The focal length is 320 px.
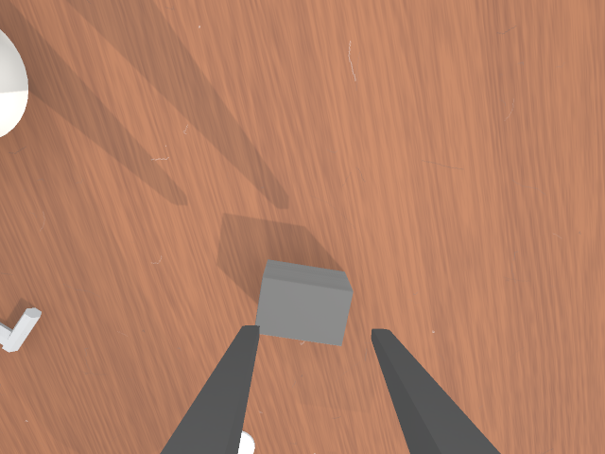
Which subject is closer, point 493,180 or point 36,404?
point 493,180

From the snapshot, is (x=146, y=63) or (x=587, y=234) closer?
(x=146, y=63)

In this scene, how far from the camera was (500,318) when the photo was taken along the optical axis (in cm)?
18.7

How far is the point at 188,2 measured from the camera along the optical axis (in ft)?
0.498

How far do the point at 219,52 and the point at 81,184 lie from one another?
3.91 inches

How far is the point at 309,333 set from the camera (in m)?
0.156

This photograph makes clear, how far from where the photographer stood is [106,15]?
0.500 feet

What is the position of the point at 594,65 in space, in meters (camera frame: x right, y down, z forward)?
(0.146, -0.081, 0.160)

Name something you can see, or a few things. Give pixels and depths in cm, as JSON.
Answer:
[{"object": "block", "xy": [303, 303], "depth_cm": 15.2}]

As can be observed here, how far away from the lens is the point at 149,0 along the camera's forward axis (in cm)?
15.1

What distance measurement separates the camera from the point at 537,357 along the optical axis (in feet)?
0.632

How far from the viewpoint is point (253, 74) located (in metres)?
0.159

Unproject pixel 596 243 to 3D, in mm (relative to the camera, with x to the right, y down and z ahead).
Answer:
(165, 9, 179)

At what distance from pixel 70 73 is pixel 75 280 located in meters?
0.108

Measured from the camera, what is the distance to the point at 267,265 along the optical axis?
0.168 metres

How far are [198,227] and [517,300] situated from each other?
0.612ft

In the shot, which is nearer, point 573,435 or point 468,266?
point 468,266

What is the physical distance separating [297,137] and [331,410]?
0.164 metres
